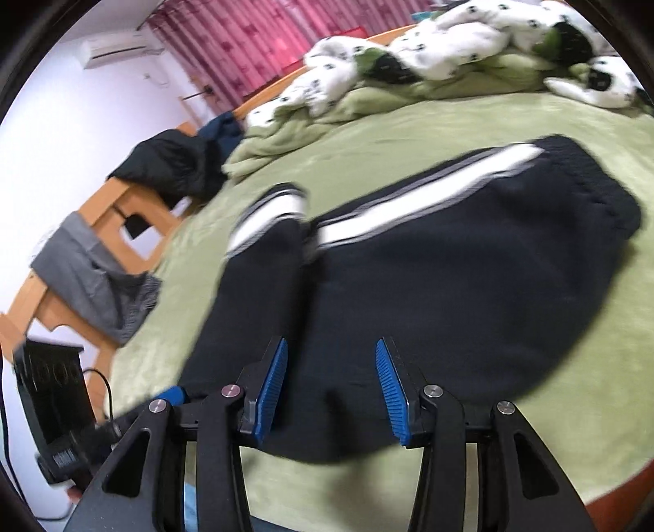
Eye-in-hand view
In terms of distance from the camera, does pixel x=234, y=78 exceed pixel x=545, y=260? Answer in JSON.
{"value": true}
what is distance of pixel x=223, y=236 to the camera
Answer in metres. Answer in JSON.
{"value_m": 0.561}
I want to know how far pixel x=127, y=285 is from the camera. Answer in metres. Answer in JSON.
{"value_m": 0.575}
